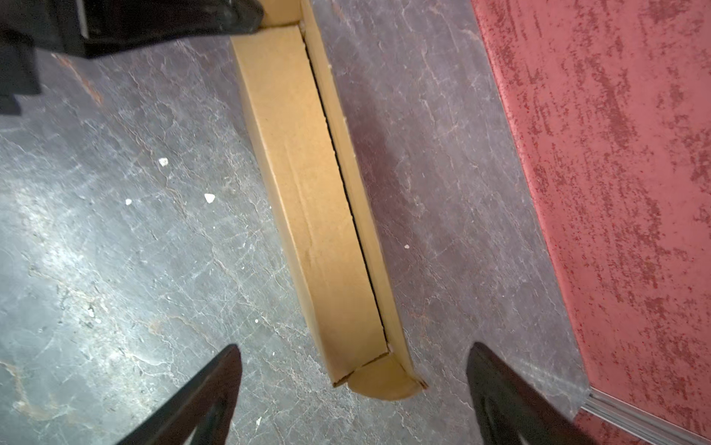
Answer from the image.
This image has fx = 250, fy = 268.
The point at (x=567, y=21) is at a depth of 34.8 centimetres.
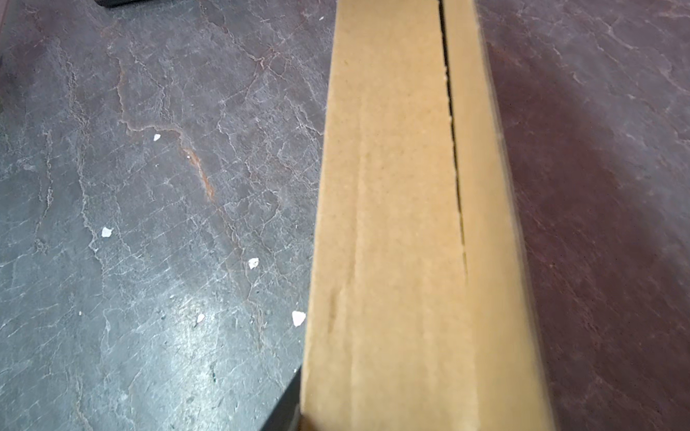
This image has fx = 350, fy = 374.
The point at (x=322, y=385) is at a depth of 7.8 centimetres.
